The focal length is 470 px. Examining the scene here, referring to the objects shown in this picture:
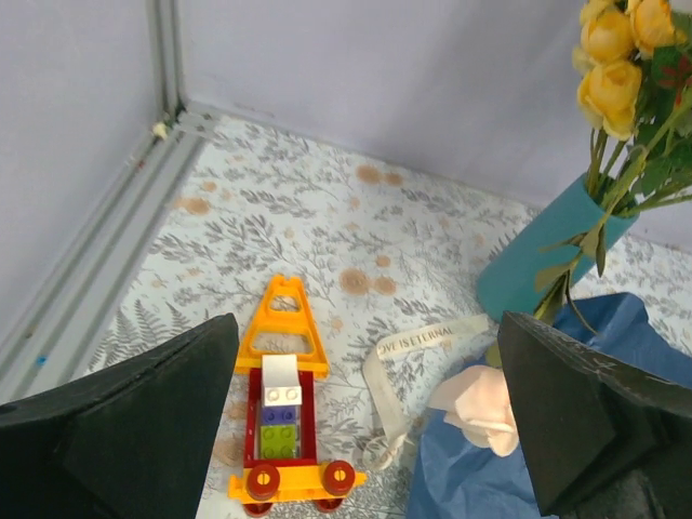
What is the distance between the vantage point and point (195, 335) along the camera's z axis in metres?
0.120

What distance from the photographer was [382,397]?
19.76 inches

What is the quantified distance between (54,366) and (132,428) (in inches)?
17.90

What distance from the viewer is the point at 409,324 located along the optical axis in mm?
571

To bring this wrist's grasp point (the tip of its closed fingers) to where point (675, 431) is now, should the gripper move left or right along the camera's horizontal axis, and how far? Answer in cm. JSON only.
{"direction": "right", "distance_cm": 3.8}

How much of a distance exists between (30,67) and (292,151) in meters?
0.342

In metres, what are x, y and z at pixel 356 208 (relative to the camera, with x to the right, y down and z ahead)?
(0.016, -0.073, 0.667)

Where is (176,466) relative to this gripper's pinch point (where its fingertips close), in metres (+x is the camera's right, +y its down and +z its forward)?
(-0.045, 0.026, -0.043)

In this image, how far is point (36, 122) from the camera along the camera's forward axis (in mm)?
458

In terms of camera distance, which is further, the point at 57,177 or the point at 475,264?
the point at 475,264

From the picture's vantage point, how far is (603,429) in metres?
0.079

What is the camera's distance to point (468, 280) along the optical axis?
635mm

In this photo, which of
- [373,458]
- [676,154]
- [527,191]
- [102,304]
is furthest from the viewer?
[527,191]

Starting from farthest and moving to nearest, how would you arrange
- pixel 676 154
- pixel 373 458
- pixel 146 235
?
pixel 146 235
pixel 373 458
pixel 676 154

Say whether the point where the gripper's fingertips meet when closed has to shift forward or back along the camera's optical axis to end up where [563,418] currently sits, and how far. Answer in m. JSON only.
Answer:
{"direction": "back", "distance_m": 0.053}

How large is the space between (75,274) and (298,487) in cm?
34.4

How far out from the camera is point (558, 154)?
2.303ft

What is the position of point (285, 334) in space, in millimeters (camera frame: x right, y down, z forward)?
(-66, 84, 526)

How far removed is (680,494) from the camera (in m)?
0.059

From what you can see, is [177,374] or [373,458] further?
[373,458]

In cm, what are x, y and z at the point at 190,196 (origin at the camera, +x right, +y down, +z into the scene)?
(-19.9, -8.2, 61.5)

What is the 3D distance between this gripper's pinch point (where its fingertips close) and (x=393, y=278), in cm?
46.2

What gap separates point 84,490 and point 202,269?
0.497m

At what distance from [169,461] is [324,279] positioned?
1.585 ft

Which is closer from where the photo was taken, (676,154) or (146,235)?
(676,154)

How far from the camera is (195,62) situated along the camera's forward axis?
2.257 ft

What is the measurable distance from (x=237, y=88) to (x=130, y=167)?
0.194 meters
